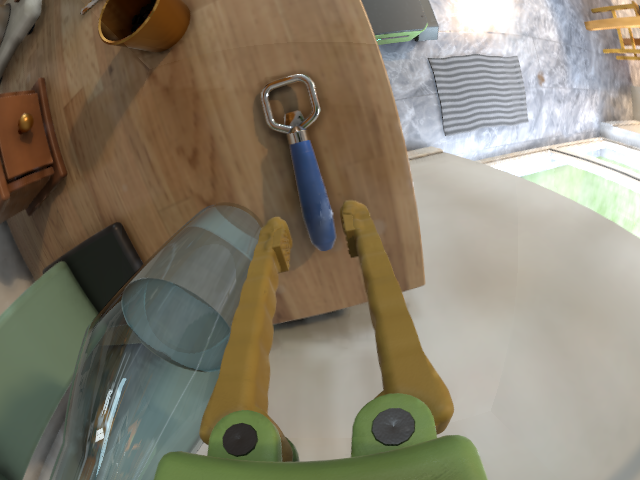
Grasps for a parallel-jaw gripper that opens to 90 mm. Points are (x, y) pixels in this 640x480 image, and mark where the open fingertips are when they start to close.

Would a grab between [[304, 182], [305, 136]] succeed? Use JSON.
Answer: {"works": false, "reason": "too_narrow"}

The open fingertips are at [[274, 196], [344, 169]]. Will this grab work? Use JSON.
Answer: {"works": true}

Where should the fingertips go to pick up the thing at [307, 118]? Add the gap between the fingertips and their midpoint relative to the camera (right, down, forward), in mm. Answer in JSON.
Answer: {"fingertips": [[279, 170], [331, 156]], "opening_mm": 41, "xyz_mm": [-11, -59, 188]}

